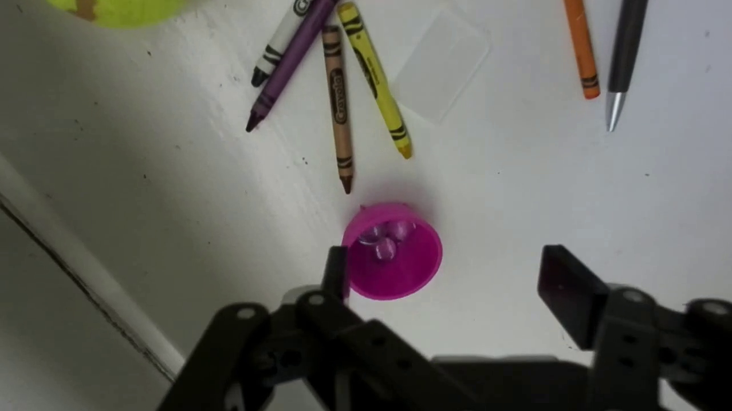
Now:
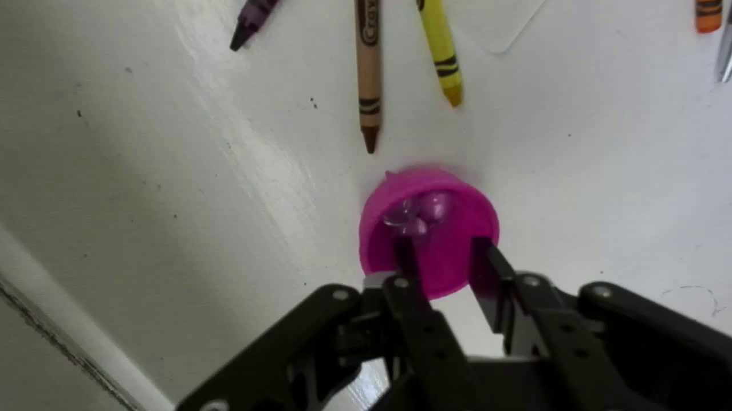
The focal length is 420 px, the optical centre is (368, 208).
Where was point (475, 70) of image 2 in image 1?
[420, 133]
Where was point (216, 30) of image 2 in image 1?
[236, 118]
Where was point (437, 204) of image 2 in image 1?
[400, 227]
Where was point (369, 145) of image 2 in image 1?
[346, 188]
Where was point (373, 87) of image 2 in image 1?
[346, 150]
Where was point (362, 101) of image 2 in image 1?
[339, 159]
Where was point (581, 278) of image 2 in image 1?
[523, 279]
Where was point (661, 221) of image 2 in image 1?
[583, 232]
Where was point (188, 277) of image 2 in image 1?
[219, 286]
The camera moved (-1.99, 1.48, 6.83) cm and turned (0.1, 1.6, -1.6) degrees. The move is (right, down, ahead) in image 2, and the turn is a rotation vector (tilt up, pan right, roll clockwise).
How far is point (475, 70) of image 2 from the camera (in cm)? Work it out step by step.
Same point in image 1: (420, 133)
Lens distortion: small
Corrected for the turn = (420, 133) rotated by (-0.1, -1.6, 1.6) degrees = (410, 135)
Shift in x = 410 - 475 = -65 px
Pixels from centre = 410 - 368 = 42 px
Depth = (focal length * move right - pixels from centre * move ahead) / shift = (420 * (-1.99) - 42 * 6.83) / (-65) = (-835.8 - 286.86) / (-65) = -1122.66 / (-65) = 17.3 cm
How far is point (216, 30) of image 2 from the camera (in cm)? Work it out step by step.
Same point in image 1: (236, 118)
Lens distortion: small
Corrected for the turn = (236, 118) rotated by (-0.1, -1.6, 1.6) degrees = (226, 114)
Shift in y = 114 - 30 = 84 px
Pixels from centre = 114 - 208 = -94 px
Depth = (focal length * move down - pixels from centre * move ahead) / shift = (420 * 1.48 - (-94) * 6.83) / 84 = (621.6 - (-642.02)) / 84 = 1263.62 / 84 = 15.0 cm
